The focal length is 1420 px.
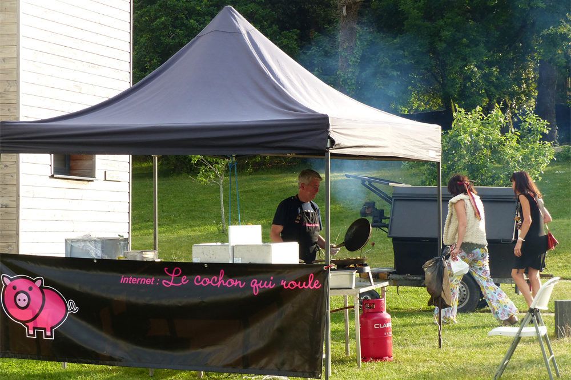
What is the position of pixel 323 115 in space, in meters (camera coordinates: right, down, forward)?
(0.28, -0.55, 10.52)

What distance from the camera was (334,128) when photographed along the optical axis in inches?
420

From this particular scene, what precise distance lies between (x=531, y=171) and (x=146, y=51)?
4092 centimetres

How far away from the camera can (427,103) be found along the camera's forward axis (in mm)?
76875

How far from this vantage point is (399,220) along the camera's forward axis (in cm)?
1936

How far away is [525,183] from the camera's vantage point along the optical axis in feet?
55.1

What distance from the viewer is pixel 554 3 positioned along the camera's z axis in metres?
59.6

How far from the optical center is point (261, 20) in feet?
221

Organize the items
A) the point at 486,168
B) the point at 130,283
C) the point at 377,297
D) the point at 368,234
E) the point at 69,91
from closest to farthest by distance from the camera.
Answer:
1. the point at 130,283
2. the point at 368,234
3. the point at 377,297
4. the point at 69,91
5. the point at 486,168

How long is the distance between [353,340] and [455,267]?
146 centimetres

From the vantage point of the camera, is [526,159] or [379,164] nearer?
[526,159]

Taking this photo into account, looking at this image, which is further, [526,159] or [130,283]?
[526,159]

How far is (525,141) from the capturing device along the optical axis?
32.1 metres

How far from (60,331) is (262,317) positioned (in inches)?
79.1

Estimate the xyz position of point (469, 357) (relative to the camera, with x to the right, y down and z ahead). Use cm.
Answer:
(177, 162, 1373)

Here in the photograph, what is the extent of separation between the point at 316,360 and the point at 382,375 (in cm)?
173

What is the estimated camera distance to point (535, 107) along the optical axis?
66.0 metres

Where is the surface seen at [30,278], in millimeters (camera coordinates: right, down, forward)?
(-2171, 756, 12109)

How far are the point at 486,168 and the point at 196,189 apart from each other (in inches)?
1141

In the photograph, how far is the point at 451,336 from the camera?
51.8 feet

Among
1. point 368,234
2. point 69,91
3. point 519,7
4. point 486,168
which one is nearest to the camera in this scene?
point 368,234

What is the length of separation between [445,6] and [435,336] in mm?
48339

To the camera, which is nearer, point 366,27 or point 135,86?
point 135,86
